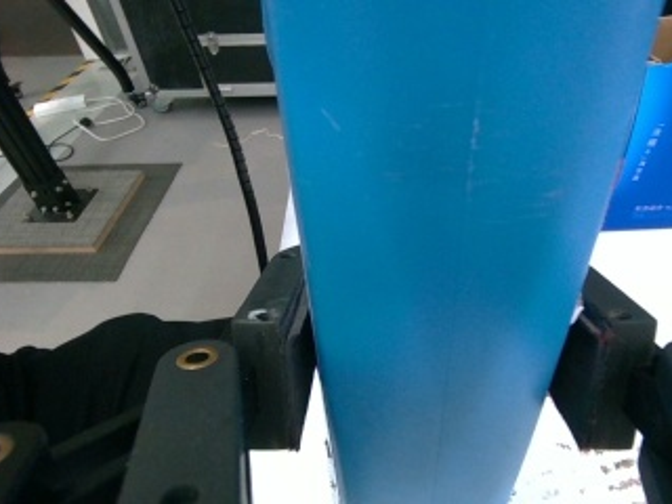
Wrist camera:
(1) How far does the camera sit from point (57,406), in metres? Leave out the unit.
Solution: 0.43
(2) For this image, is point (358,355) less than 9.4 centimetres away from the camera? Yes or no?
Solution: Yes
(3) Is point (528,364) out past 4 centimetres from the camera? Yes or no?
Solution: Yes
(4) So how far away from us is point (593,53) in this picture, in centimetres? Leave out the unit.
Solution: 4
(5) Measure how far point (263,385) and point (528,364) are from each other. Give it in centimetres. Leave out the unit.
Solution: 4
